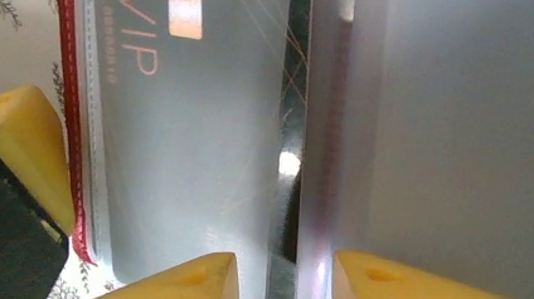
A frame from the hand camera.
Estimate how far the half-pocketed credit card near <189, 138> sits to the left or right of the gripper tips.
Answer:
left by 2.2cm
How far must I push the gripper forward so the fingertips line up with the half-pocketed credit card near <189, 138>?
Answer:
3.0cm
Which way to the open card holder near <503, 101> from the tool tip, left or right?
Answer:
right
